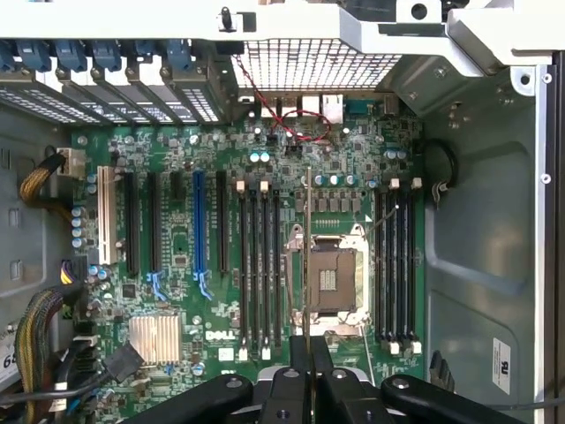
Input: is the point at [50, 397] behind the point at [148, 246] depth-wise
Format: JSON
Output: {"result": false}
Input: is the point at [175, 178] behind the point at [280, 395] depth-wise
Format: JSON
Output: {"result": true}
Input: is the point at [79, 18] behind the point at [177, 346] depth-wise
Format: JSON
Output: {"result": false}
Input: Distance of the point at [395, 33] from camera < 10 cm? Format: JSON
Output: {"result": false}
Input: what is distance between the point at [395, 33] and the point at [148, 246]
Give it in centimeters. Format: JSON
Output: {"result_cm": 25.9}
